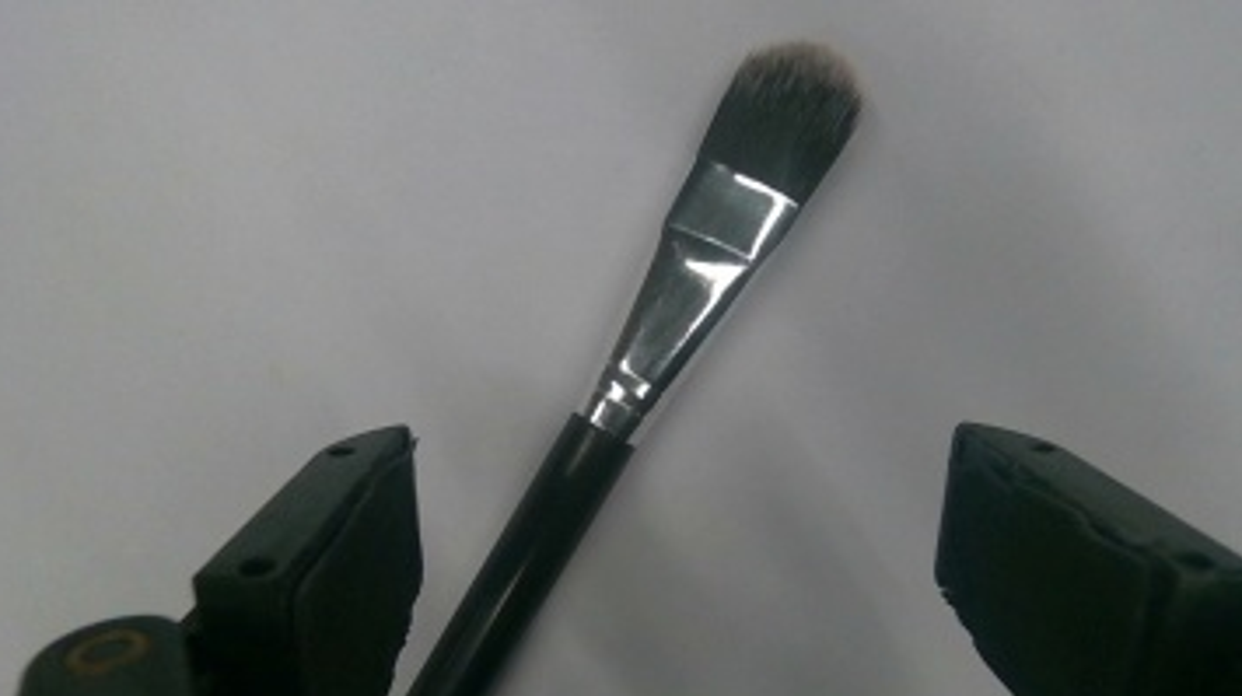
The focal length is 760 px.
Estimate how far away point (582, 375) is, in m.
0.13
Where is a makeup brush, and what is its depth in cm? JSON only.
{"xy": [788, 106], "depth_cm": 11.9}
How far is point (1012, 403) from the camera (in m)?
0.13
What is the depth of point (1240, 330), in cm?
12.7
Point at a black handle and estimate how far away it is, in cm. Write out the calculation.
Position in the image: (589, 456)
Endpoints: (462, 603), (519, 638)
Size in pixels = √((519 − 462)² + (638 − 603)²) = 67 px
Physical size ≈ 1.1 cm
Distance = focal length × physical size ÷ size in pixels = 760 × 1.1 ÷ 67 = 12.5 cm
